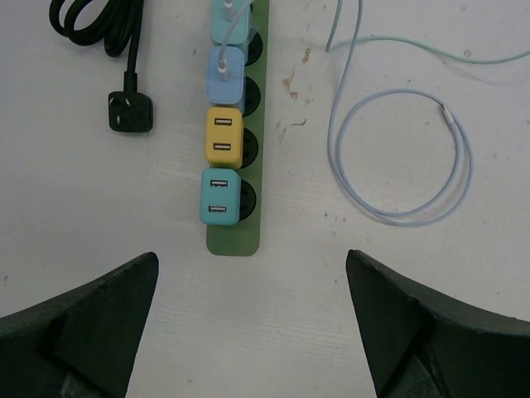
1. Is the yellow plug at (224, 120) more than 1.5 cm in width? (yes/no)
Yes
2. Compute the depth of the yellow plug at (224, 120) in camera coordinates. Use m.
About 0.230 m
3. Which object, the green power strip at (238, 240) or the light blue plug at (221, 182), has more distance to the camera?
The green power strip
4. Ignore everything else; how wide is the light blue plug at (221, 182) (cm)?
About 2.7 cm
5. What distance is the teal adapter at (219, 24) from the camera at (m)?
About 0.234 m
